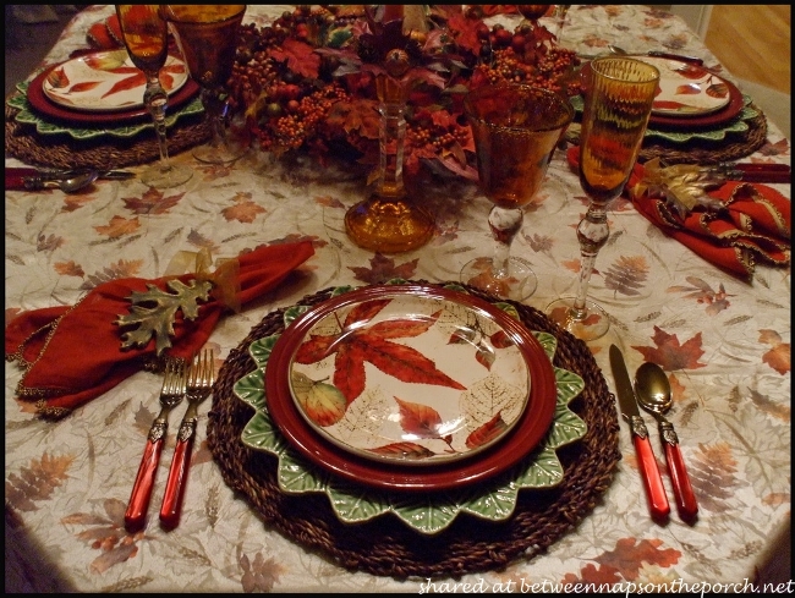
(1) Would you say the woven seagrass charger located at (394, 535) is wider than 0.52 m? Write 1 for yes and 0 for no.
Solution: 0
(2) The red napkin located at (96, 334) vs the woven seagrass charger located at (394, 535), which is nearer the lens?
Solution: Going with the woven seagrass charger.
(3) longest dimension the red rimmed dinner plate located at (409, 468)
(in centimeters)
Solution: It's about 24.6 cm long.
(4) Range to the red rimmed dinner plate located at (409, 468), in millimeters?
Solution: 827 mm.
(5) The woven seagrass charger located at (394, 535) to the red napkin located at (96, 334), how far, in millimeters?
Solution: About 376 mm apart.
